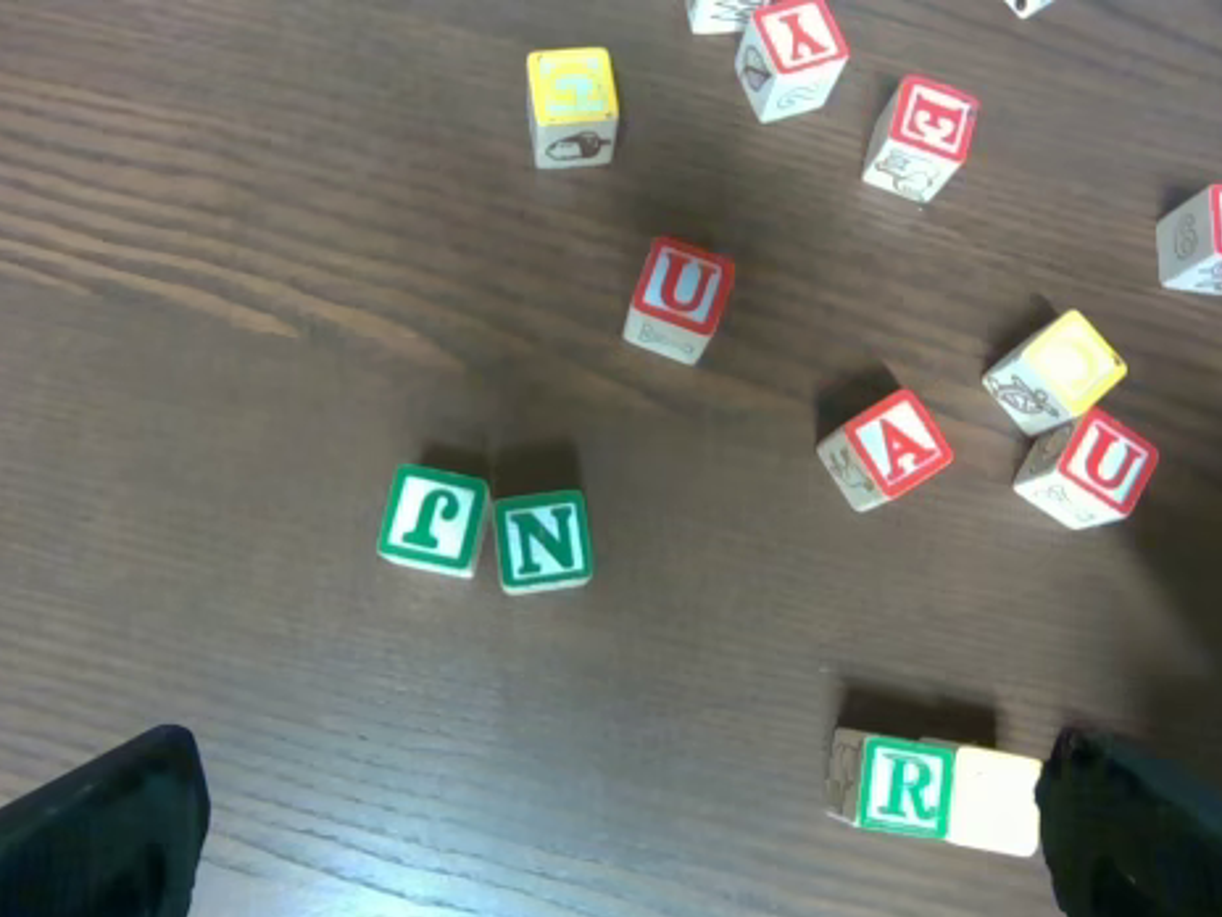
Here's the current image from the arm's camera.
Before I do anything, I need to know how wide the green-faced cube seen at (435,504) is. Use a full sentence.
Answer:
To fit around the green-faced cube seen at (435,504), the fingers should spread 31 millimeters.
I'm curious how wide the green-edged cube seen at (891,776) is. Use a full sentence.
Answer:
Measured across, the green-edged cube seen at (891,776) comes to 39 millimeters.
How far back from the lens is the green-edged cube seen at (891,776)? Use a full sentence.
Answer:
Measured from the camera, the green-edged cube seen at (891,776) is 270 millimeters away.
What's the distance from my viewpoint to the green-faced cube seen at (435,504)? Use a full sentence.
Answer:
The green-faced cube seen at (435,504) has a depth from the camera of 273 millimeters.
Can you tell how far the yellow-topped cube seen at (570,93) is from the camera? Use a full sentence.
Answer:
In camera coordinates, the yellow-topped cube seen at (570,93) has a depth of 308 millimeters.
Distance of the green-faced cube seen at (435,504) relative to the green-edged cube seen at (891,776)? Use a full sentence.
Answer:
The direct distance between the green-edged cube seen at (891,776) and the green-faced cube seen at (435,504) works out to 168 millimeters.
